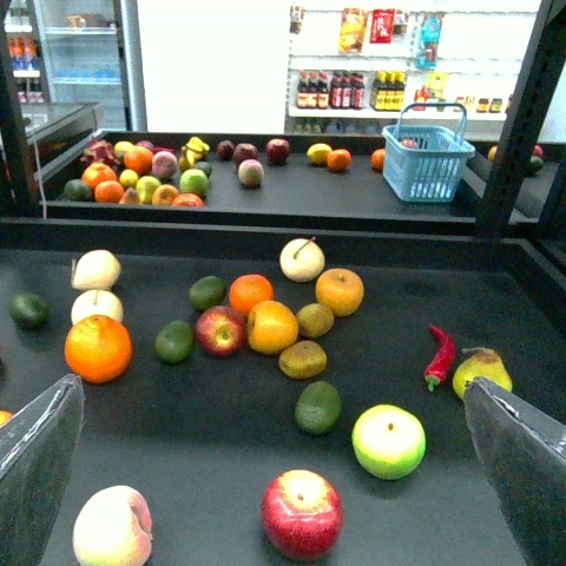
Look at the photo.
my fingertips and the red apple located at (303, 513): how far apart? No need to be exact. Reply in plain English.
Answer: The red apple located at (303, 513) sits 40 cm from the gripper's fingertips.
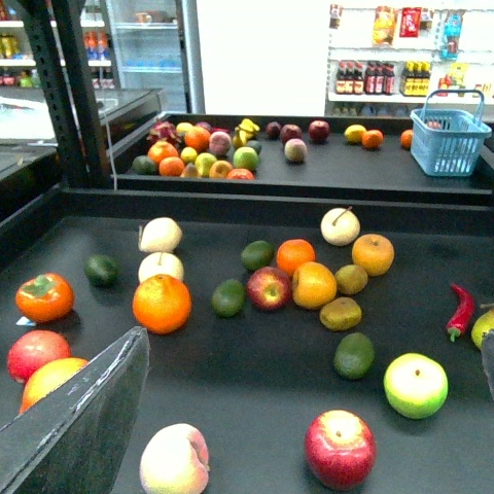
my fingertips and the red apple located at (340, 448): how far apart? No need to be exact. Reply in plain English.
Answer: The red apple located at (340, 448) sits 40 cm from the gripper's fingertips.
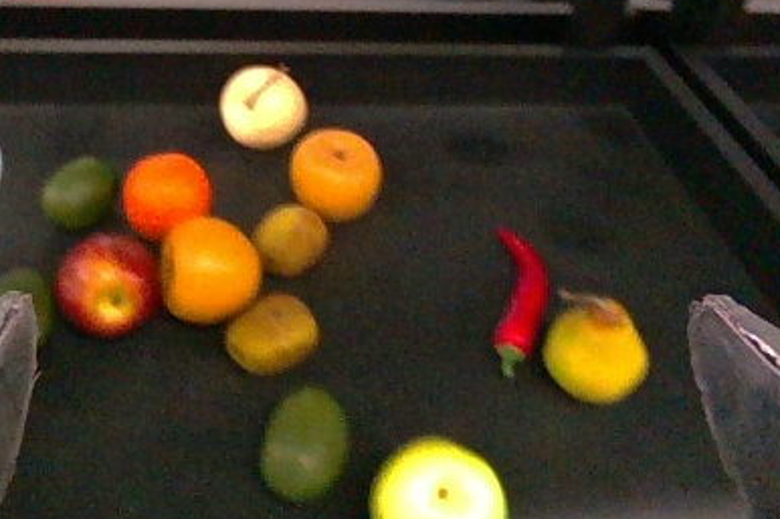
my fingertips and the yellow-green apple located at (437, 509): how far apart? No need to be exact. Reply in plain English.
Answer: The yellow-green apple located at (437, 509) sits 44 cm from the gripper's fingertips.
